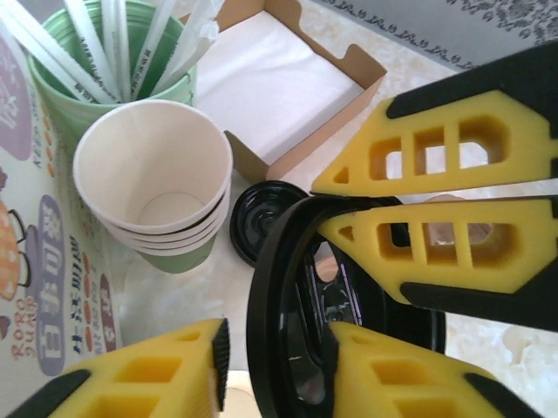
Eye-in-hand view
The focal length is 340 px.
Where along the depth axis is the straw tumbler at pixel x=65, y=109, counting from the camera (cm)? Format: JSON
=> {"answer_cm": 22}
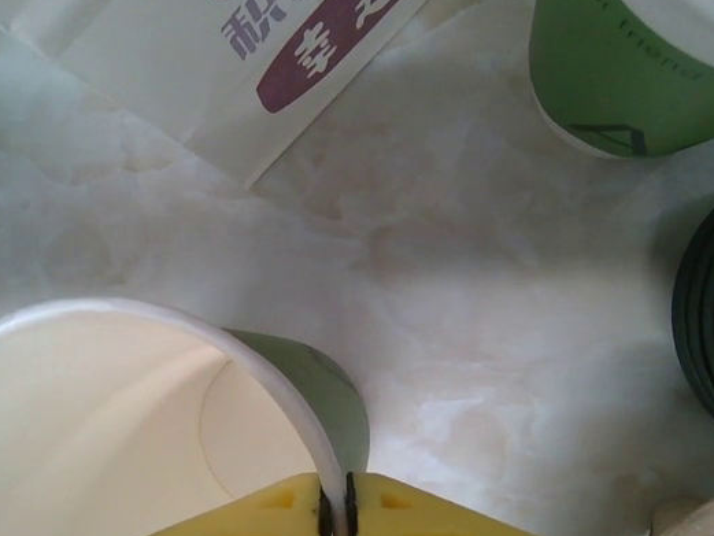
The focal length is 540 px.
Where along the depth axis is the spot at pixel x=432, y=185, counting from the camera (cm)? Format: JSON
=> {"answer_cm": 19}
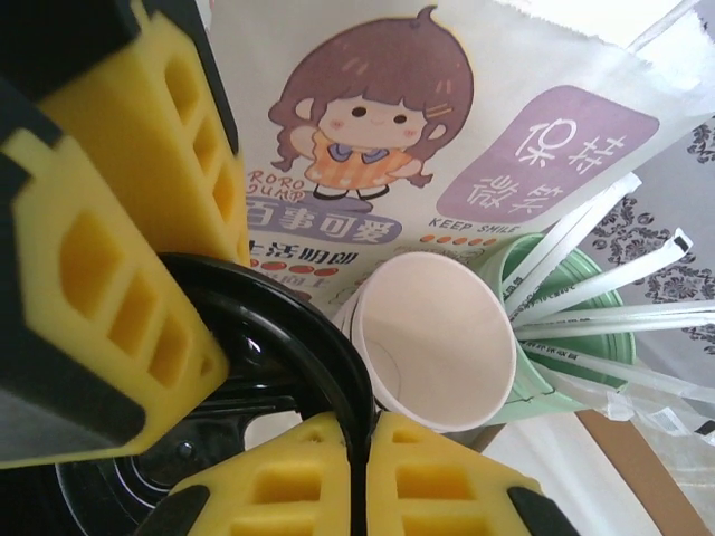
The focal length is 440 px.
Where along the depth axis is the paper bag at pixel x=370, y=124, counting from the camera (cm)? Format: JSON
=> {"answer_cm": 17}
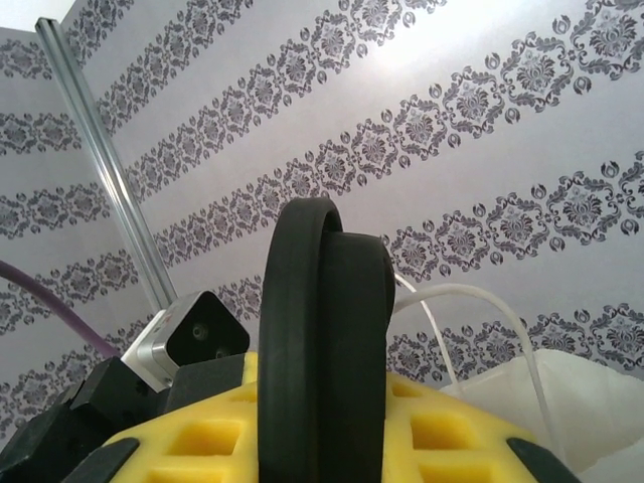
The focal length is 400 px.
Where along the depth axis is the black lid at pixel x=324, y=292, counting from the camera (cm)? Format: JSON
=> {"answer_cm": 7}
